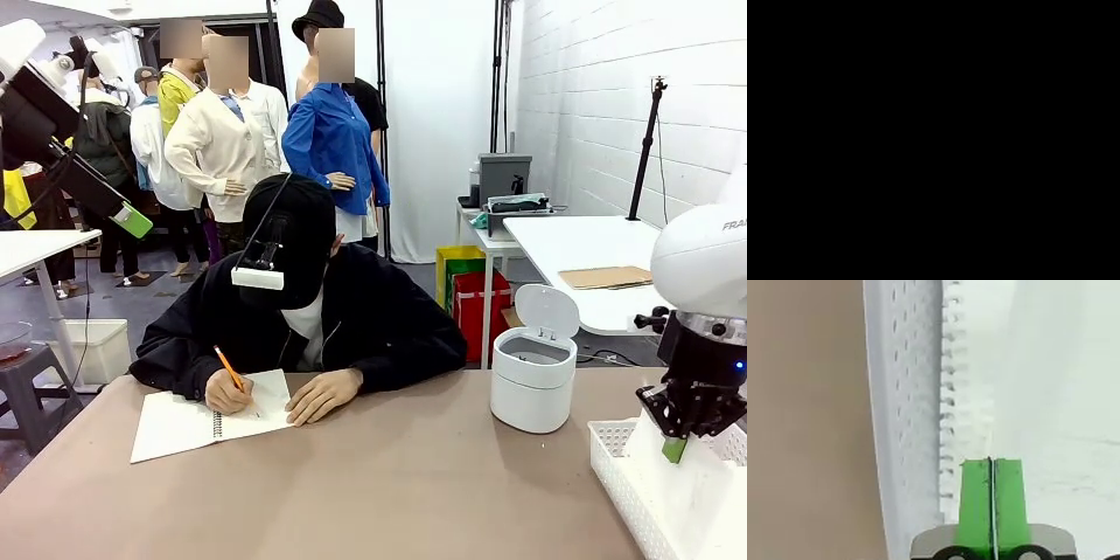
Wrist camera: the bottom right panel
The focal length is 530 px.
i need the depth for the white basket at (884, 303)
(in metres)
Maybe 0.183 m.
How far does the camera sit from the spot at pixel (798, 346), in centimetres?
About 28.1 cm.
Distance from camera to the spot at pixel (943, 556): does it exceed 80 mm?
yes
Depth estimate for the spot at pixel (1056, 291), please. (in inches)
The depth is 8.7 in.
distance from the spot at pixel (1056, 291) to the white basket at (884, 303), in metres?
Close to 0.083 m.
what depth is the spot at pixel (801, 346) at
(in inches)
I'd say 11.0 in.
